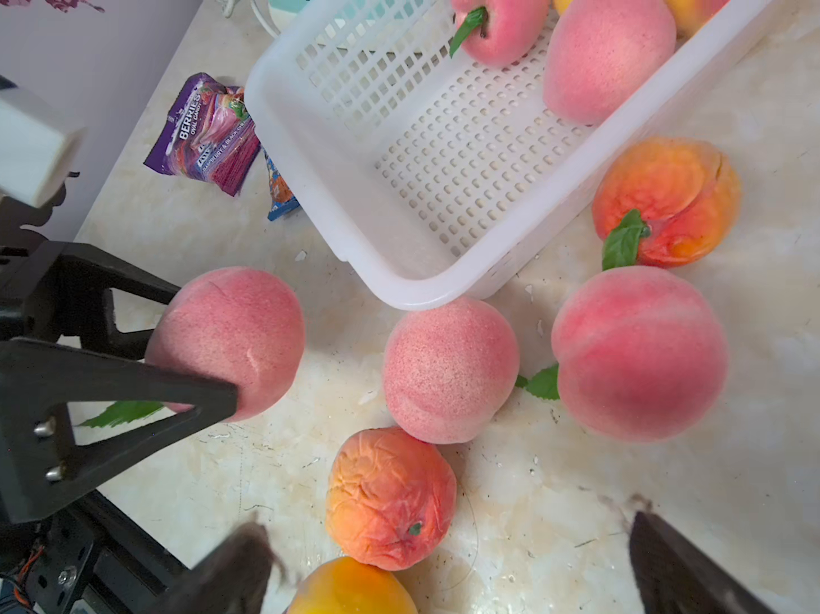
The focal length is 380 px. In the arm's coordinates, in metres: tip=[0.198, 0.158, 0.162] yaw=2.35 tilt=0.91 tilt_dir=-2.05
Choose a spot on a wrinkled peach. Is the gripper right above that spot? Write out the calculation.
Wrinkled peach: at (672, 178)
Where the gripper would land: (543, 513)
Gap right in the image: about 0.087 m
Gap up in the image: about 0.148 m
Image right, in the arm's axes = (cos(yaw), sin(yaw)) = (cos(2.35), sin(2.35)) = (-0.703, 0.711)
Image up, in the arm's axes = (-sin(yaw), cos(yaw)) = (-0.711, -0.703)
Move = gap right * image right + gap up * image up = 0.087 * (-0.703, 0.711) + 0.148 * (-0.711, -0.703) = (-0.166, -0.042) m
Target = tip + move = (0.198, 0.158) + (-0.166, -0.042) = (0.032, 0.116) m
Length of the move = sqrt((-0.166)^2 + (-0.042)^2) = 0.171 m
Lined up (within 0.02 m)? 0.171 >= 0.02, so no
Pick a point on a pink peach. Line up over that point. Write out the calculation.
Pink peach: at (639, 345)
Where the gripper would land: (543, 513)
Gap right in the image: about 0.058 m
Gap up in the image: about 0.068 m
Image right, in the arm's axes = (cos(yaw), sin(yaw)) = (cos(2.35), sin(2.35)) = (-0.703, 0.711)
Image up, in the arm's axes = (-sin(yaw), cos(yaw)) = (-0.711, -0.703)
Move = gap right * image right + gap up * image up = 0.058 * (-0.703, 0.711) + 0.068 * (-0.711, -0.703) = (-0.089, -0.007) m
Target = tip + move = (0.198, 0.158) + (-0.089, -0.007) = (0.109, 0.151) m
Length of the move = sqrt((-0.089)^2 + (-0.007)^2) = 0.089 m
Lined up before the move (within 0.02 m)? 0.089 >= 0.02, so no
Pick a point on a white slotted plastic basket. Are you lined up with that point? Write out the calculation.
White slotted plastic basket: at (436, 174)
Where the gripper would land: (543, 513)
Gap right in the image: about -0.067 m
Gap up in the image: about 0.246 m
Image right, in the arm's axes = (cos(yaw), sin(yaw)) = (cos(2.35), sin(2.35)) = (-0.703, 0.711)
Image up, in the arm's axes = (-sin(yaw), cos(yaw)) = (-0.711, -0.703)
Move = gap right * image right + gap up * image up = -0.067 * (-0.703, 0.711) + 0.246 * (-0.711, -0.703) = (-0.128, -0.221) m
Target = tip + move = (0.198, 0.158) + (-0.128, -0.221) = (0.070, -0.063) m
Length of the move = sqrt((-0.128)^2 + (-0.221)^2) = 0.255 m
Lined up (within 0.02 m)? 0.255 >= 0.02, so no
